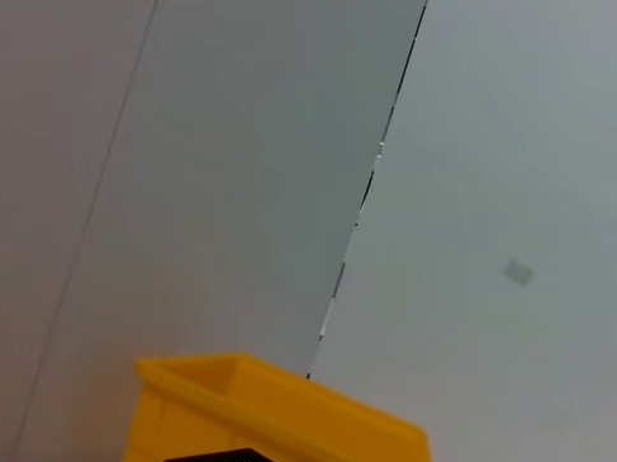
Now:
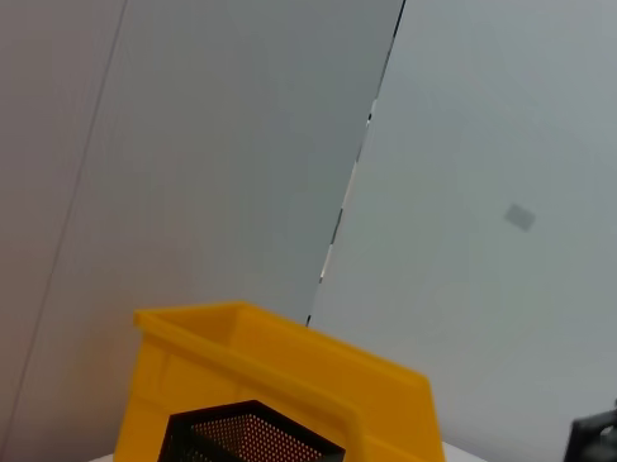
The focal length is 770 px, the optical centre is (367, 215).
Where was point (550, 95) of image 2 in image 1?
[547, 154]
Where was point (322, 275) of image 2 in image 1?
[322, 331]
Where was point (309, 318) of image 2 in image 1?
[309, 374]
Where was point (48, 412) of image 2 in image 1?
[46, 459]
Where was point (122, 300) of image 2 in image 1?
[123, 349]
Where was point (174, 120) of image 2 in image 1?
[180, 174]
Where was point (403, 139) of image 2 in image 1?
[404, 195]
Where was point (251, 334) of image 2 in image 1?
[249, 385]
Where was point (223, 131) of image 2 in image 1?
[227, 184]
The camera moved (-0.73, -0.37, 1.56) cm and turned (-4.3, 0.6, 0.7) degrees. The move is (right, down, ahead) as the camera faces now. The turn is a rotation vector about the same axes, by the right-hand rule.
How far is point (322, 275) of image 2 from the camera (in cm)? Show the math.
In image 1: (322, 331)
Lens distortion: small
With the camera's turn undone = (322, 331) rotated by (4.3, -0.6, -0.7) degrees = (315, 273)
Parallax in x = 315 - 322 = -7 px, too small to triangulate
Depth by eye ≈ 90.3 cm
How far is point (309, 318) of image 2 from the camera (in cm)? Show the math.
In image 1: (309, 374)
Lens distortion: small
With the camera's turn undone = (309, 374) rotated by (4.3, -0.6, -0.7) degrees = (303, 315)
Parallax in x = 303 - 309 = -6 px, too small to triangulate
Depth by eye ≈ 90.8 cm
